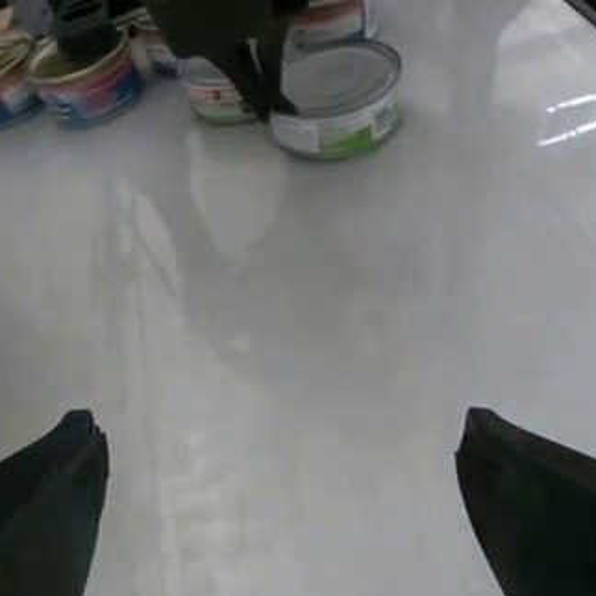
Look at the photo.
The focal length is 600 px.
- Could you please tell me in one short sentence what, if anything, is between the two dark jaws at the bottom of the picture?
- Nothing is between those jaws except the bare, shiny surface below.
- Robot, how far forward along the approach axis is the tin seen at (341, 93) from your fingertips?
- approx. 29.2cm
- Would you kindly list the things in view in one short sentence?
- There are several round cans, a shiny pale surface, two dark gripper jaws at the bottom and some black objects at the top.
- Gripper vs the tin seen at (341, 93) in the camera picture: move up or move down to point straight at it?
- up
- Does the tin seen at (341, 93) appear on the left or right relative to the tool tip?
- right
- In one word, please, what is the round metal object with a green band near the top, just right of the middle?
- Can
